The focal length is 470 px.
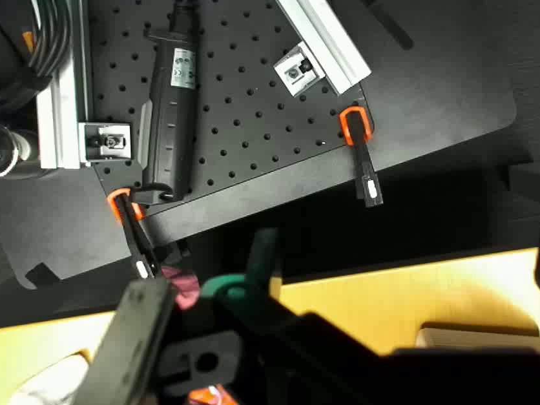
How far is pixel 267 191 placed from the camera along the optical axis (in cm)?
51.1

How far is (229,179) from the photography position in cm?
51.3

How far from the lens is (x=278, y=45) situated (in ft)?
1.600

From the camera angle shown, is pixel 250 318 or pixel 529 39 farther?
pixel 529 39

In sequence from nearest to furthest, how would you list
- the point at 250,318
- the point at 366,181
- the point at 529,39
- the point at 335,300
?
the point at 250,318, the point at 366,181, the point at 335,300, the point at 529,39

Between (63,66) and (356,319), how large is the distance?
0.413 m

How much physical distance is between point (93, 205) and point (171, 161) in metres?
0.137

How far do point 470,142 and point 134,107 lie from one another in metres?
0.885

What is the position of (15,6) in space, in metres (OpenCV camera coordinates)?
(-0.266, -0.207, 0.536)

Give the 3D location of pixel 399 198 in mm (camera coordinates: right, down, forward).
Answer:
(329, -10, 1175)

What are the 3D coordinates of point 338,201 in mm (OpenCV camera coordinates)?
(175, -3, 1199)

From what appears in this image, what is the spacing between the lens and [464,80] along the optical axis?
476 millimetres

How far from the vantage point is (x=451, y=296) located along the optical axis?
53.2cm

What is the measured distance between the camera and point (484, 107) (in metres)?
0.477

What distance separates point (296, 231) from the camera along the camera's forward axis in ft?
4.020

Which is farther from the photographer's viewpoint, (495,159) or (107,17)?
(495,159)

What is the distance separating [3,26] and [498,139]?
102.3 cm

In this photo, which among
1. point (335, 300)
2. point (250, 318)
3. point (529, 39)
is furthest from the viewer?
point (529, 39)

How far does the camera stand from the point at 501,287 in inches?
20.53

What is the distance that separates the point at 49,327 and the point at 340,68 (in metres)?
0.485

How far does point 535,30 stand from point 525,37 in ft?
0.091

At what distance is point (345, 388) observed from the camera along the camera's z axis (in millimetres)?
78

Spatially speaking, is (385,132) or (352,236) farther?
(352,236)
